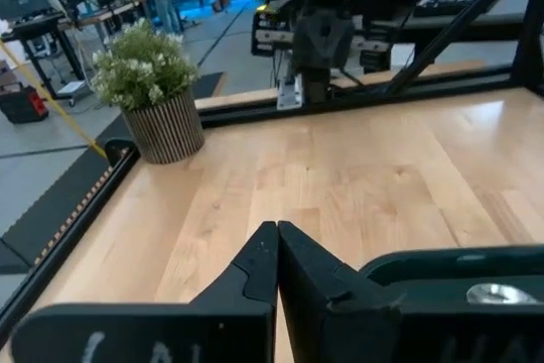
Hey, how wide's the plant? Approx. 6.4 in
